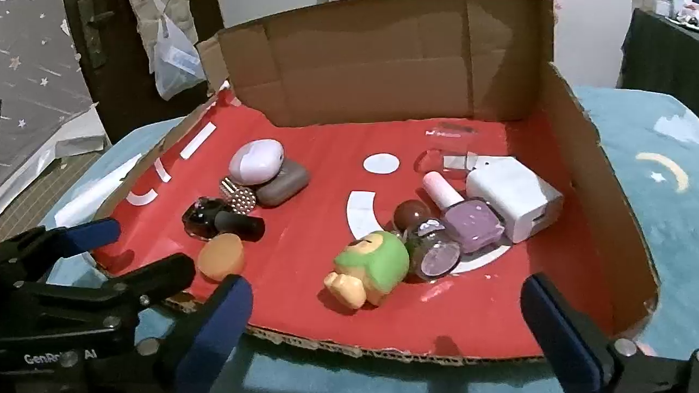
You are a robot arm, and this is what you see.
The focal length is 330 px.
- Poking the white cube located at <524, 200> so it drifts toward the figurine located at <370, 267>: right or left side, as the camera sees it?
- right
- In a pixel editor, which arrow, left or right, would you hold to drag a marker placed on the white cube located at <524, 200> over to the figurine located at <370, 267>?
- left
